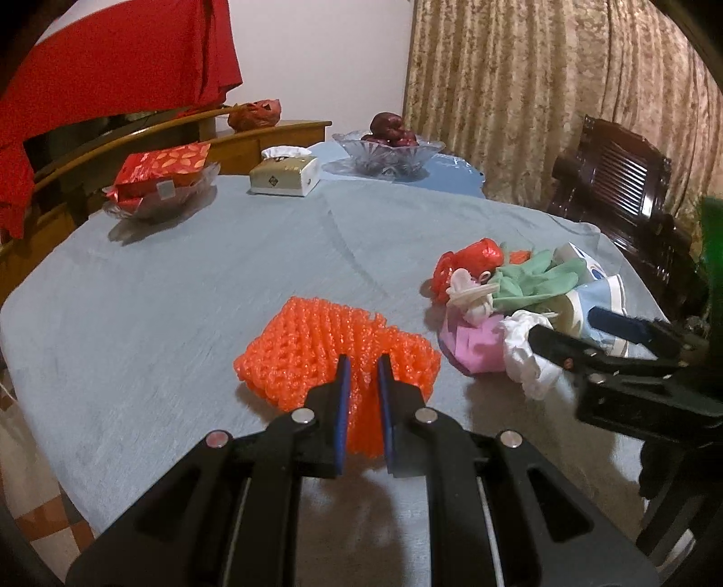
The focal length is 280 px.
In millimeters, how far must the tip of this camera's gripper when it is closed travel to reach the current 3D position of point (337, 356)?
14

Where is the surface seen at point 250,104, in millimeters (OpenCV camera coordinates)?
(-526, -893, 985)

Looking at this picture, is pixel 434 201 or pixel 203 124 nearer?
pixel 434 201

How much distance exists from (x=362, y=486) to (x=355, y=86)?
2289 millimetres

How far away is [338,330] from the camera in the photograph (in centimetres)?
14.1

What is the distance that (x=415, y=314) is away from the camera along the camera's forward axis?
25.0 centimetres

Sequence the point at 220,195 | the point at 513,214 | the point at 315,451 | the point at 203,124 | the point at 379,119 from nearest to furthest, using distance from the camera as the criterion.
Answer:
the point at 315,451 < the point at 513,214 < the point at 220,195 < the point at 379,119 < the point at 203,124

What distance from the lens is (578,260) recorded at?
0.217 m

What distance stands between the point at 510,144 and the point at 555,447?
2.262m

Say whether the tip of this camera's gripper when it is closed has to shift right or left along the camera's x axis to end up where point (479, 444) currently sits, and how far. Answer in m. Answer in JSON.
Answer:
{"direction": "right", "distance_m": 0.034}

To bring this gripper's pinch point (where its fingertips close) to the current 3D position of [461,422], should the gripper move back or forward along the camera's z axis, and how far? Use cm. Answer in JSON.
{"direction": "forward", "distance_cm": 3.6}

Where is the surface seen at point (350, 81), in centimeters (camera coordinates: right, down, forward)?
(-9.9, -159.0, 160.7)

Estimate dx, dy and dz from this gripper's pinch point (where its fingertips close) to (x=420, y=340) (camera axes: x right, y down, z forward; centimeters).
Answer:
(3.0, -1.2, 1.2)

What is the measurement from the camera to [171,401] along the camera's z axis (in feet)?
0.528

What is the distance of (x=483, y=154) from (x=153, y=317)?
7.751ft

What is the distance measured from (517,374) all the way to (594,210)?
1.830 metres

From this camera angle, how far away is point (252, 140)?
3.312 ft

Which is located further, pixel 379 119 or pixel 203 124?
pixel 203 124

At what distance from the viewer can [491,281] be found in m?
0.222

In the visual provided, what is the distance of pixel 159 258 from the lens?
309 millimetres

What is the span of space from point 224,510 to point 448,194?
20.37 inches

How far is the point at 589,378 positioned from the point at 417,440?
8.0 centimetres

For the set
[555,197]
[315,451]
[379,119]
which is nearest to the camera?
[315,451]

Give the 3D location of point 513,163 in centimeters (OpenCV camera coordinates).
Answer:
(117.4, -104.4, 177.2)

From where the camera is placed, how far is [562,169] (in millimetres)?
953

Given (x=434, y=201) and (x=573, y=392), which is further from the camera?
(x=434, y=201)

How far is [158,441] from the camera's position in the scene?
13.4 centimetres
